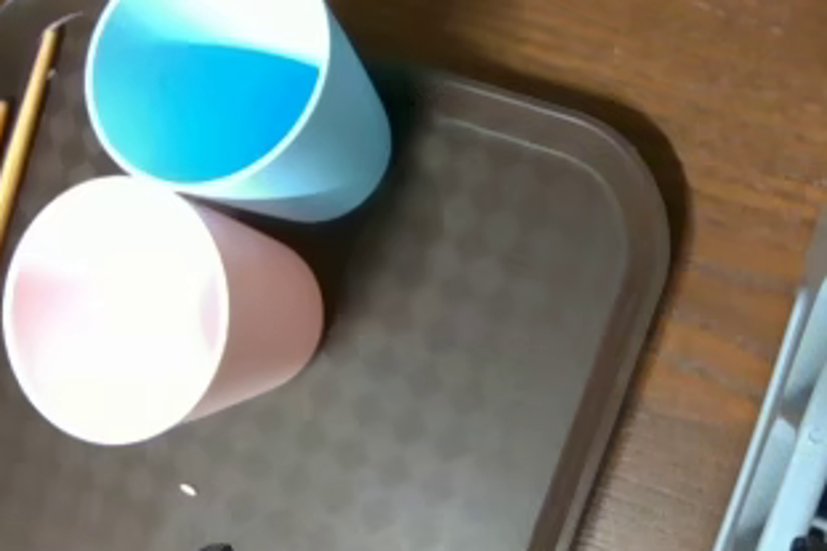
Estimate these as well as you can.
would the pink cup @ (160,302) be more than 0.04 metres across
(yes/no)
yes

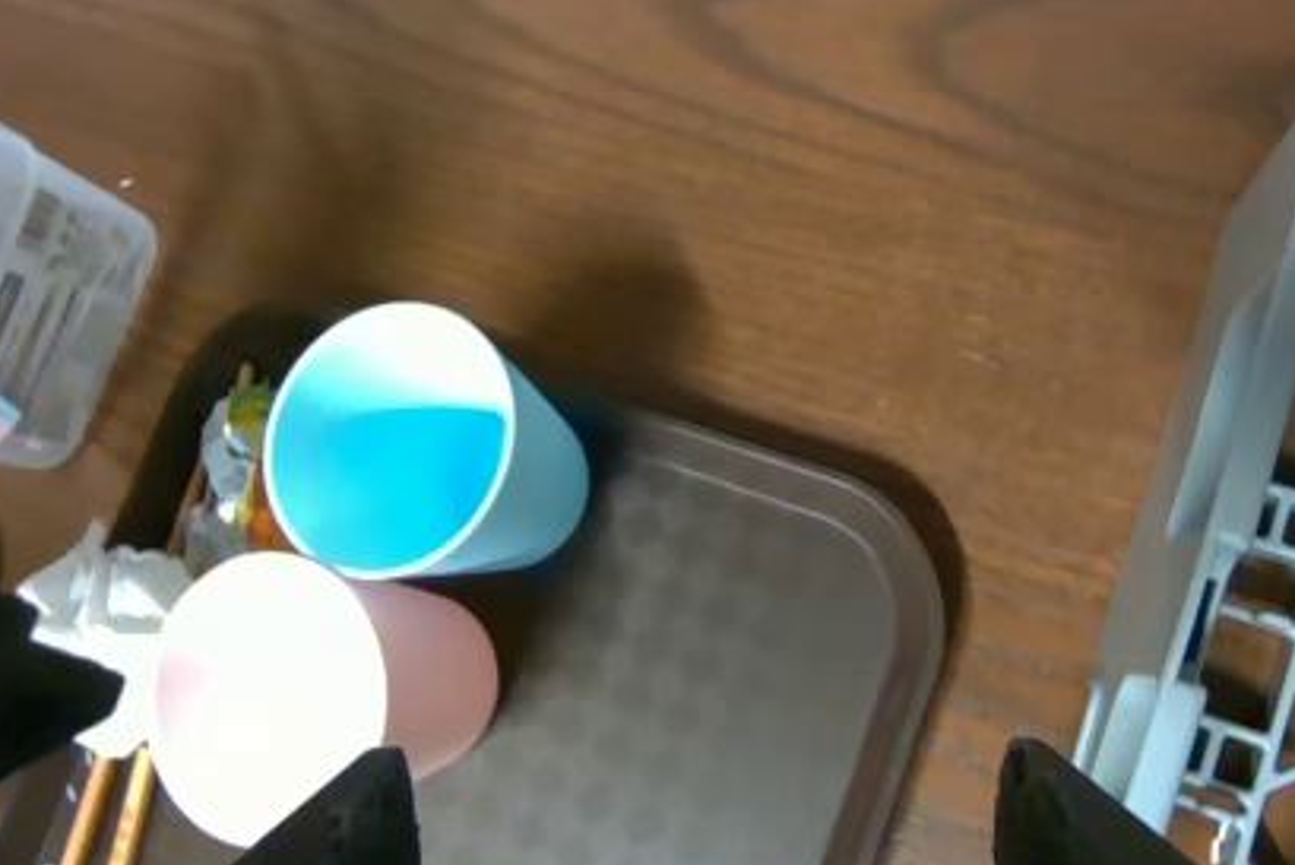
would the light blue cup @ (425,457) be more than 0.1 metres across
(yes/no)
no

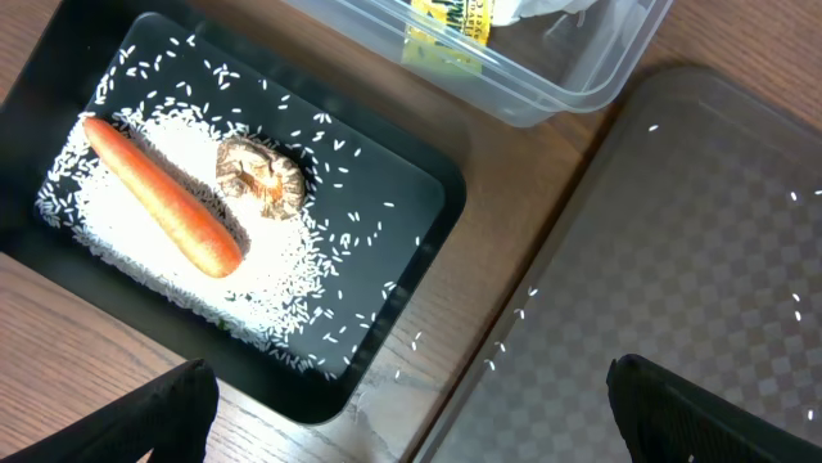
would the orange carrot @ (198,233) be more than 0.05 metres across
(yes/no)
no

